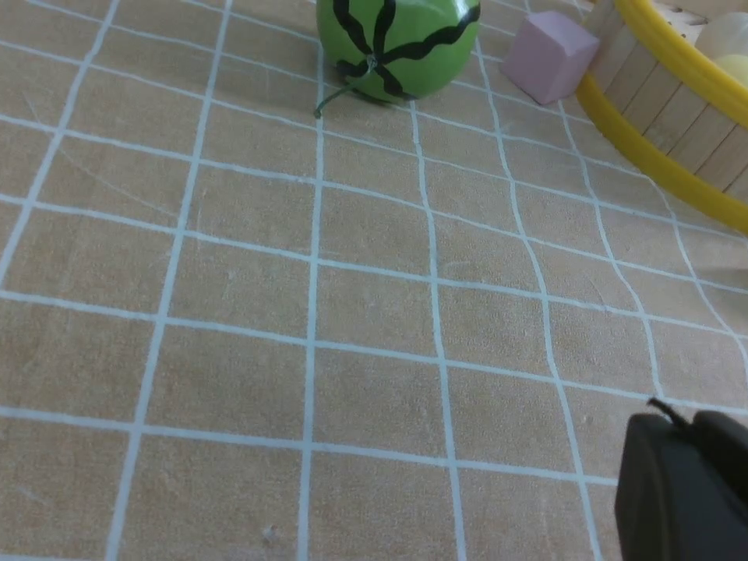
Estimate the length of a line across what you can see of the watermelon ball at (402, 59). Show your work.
Real size ~ 6.4 cm
Edges: (327, 59), (467, 59)
Size in pixels = 467 - 327 = 140 px
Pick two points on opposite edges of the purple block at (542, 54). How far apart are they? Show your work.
Real size ~ 4.6 cm
Edges: (514, 39), (582, 76)
Size in pixels = sqrt((582 - 514)**2 + (76 - 39)**2) = 77 px
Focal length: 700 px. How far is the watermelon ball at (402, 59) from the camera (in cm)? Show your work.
Distance from the camera = focal length * real size / size in pixels = 700 * 6.4 / 140 = 32.0 cm
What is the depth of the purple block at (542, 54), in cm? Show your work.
Distance from the camera = focal length * real size / size in pixels = 700 * 4.6 / 77 = 41.8 cm
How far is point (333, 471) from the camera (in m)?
0.206
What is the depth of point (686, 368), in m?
0.296
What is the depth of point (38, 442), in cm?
18.1
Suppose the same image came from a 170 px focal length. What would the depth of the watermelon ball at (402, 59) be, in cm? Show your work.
Distance from the camera = focal length * real size / size in pixels = 170 * 6.4 / 140 = 7.8 cm
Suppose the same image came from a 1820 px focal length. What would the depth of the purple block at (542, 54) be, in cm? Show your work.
Distance from the camera = focal length * real size / size in pixels = 1820 * 4.6 / 77 = 108.7 cm
